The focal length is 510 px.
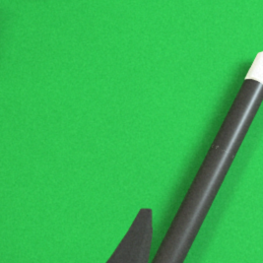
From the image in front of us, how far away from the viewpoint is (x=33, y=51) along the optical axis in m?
0.210

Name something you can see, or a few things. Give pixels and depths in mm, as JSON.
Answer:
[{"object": "pen", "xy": [205, 186], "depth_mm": 181}]

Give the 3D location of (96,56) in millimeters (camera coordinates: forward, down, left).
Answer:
(209, -30, 14)

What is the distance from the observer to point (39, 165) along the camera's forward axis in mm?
196

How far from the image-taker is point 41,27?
0.701 ft

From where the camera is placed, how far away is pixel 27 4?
217mm

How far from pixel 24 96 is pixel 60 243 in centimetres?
5.9

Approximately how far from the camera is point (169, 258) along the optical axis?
17.3cm

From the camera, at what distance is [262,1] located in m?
0.216

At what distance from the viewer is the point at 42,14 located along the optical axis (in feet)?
0.707

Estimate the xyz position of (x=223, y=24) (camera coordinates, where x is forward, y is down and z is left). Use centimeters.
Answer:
(21.2, -4.5, -3.9)

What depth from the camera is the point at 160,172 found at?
193 millimetres
